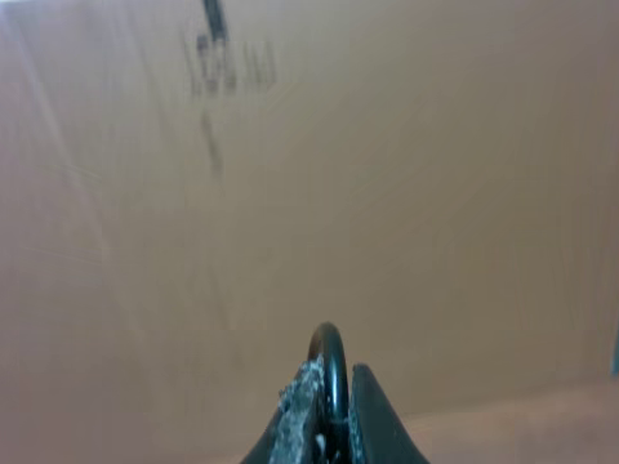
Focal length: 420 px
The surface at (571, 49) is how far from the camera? about 51.8 cm
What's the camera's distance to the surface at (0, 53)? about 52.8 cm
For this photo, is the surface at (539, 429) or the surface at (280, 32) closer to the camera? the surface at (280, 32)
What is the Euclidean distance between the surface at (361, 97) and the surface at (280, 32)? about 12.7 cm
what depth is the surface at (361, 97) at about 54.4 cm
